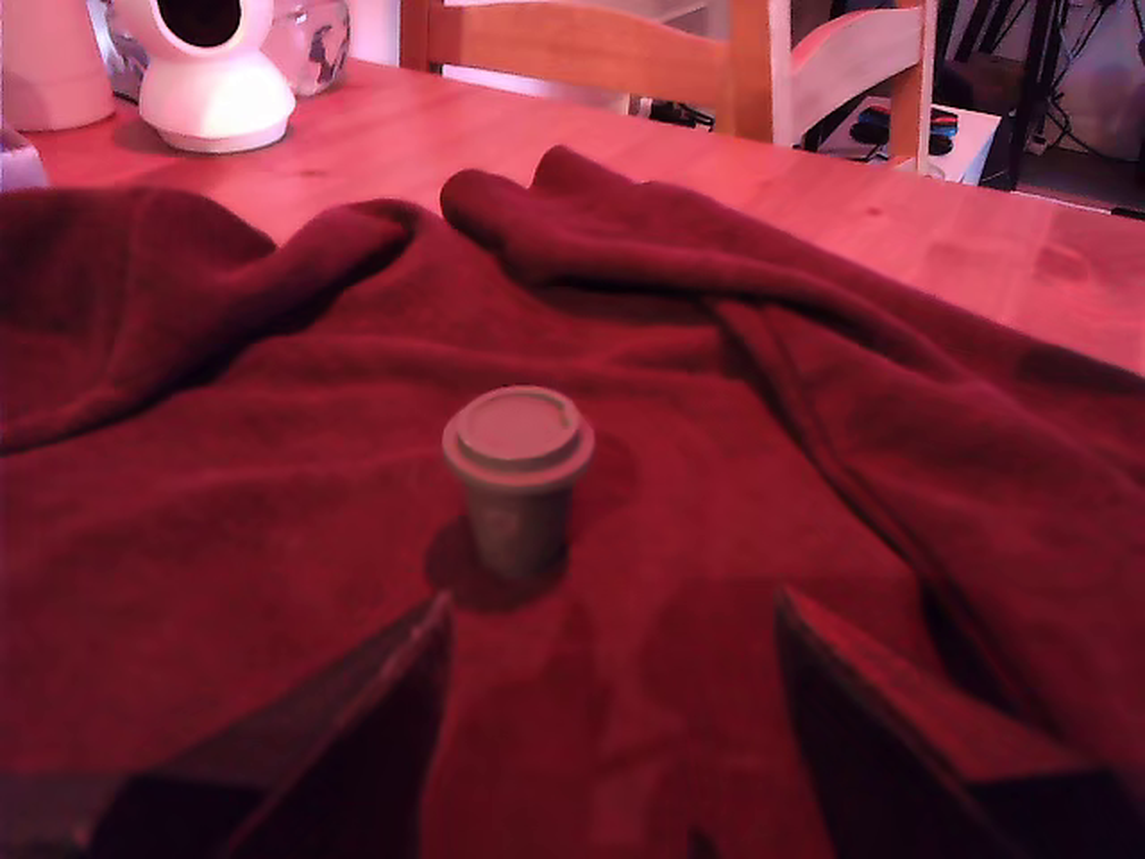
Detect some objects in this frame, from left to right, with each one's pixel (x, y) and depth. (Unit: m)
- white container: [54, 77], 0.463 m
- glass jar: [126, 61], 0.497 m
- white security camera: [208, 86], 0.438 m
- red cloth: [224, 471], 0.231 m
- glass jar: [308, 40], 0.519 m
- small toy coffee cup: [519, 453], 0.182 m
- wooden chair: [757, 86], 0.534 m

